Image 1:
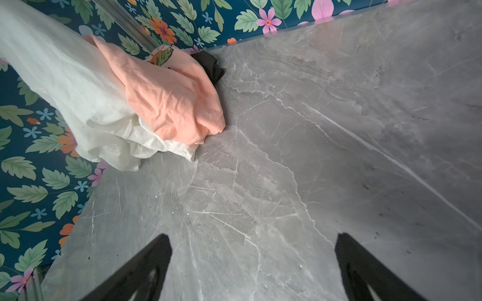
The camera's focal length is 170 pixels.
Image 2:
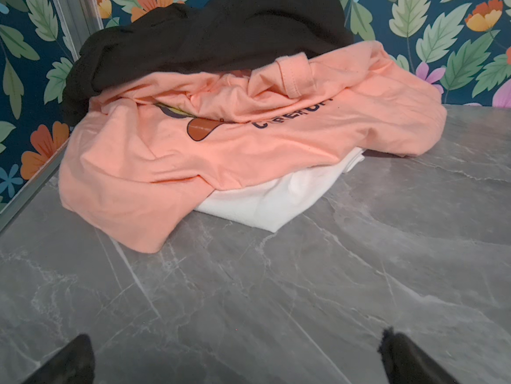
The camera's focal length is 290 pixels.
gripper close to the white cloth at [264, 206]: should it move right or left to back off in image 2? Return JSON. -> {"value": "left"}
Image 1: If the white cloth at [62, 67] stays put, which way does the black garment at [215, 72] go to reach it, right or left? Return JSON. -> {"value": "left"}
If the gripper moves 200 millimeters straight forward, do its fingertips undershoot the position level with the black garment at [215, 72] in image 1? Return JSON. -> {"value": true}
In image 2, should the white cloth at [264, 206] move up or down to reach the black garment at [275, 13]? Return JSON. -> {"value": "up"}
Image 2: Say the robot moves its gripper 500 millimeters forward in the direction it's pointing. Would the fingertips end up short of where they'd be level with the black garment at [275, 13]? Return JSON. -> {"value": false}
